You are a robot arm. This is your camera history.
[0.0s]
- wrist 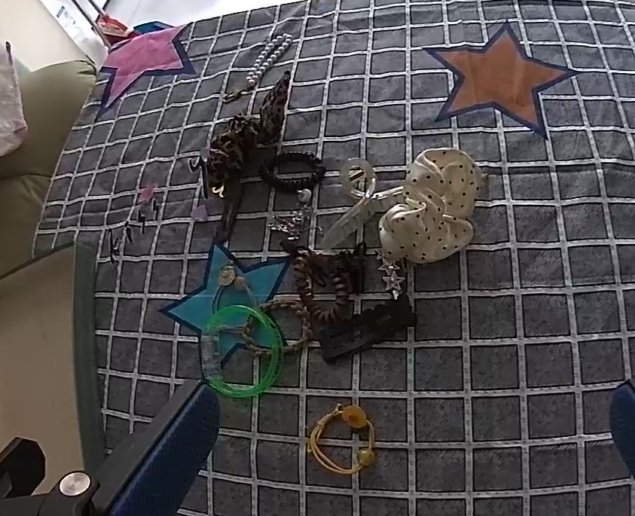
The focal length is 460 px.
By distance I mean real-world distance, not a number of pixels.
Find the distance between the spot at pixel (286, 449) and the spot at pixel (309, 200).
0.214 m
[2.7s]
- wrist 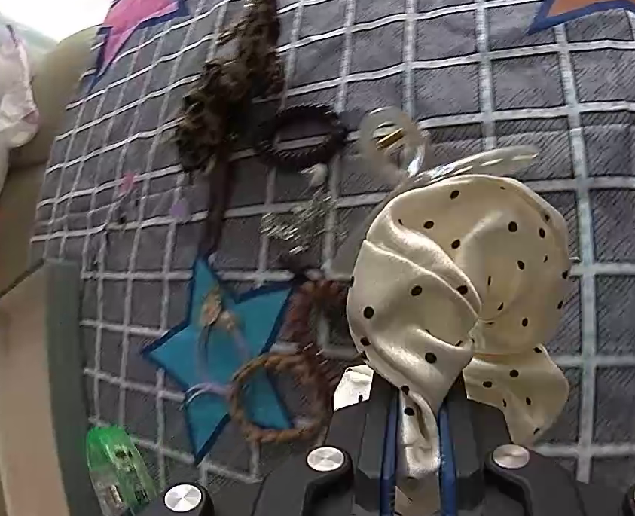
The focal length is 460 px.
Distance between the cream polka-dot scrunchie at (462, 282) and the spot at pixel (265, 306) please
0.171 m
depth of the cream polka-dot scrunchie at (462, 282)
0.097 m
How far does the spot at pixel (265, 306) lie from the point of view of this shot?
0.255 m
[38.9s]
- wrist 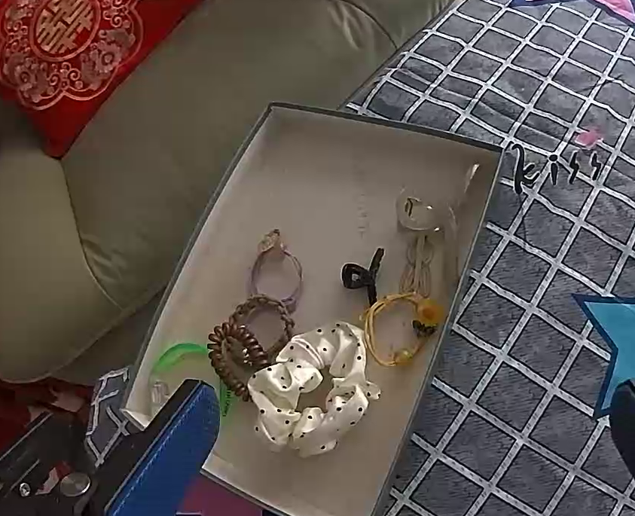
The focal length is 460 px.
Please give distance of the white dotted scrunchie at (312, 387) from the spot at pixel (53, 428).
0.172 m
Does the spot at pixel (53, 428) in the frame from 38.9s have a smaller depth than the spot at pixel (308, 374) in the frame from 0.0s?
yes
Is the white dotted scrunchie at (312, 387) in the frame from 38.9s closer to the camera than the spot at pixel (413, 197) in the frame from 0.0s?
yes
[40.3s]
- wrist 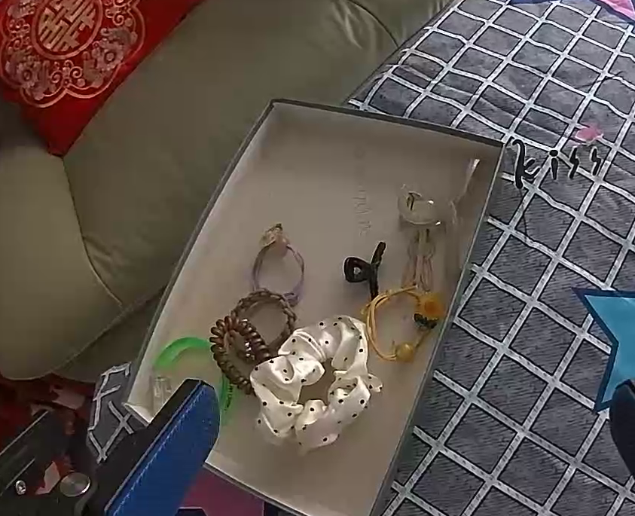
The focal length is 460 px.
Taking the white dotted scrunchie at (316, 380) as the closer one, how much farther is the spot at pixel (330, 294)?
0.051 m
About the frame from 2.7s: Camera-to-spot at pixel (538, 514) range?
0.058 m
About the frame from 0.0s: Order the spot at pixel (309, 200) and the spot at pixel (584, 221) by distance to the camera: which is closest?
the spot at pixel (584, 221)
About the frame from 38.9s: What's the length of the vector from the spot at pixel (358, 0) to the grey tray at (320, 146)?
0.327 m
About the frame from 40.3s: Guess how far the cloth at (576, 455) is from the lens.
0.245 m
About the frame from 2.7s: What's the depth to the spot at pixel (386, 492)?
0.075 m
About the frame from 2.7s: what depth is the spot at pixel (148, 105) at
0.369 m
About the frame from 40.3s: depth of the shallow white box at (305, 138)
0.399 m
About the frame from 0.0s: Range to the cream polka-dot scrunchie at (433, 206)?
0.325 m
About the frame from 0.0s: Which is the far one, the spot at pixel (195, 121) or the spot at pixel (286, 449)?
the spot at pixel (195, 121)
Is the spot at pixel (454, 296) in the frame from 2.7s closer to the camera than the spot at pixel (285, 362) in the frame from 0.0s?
yes
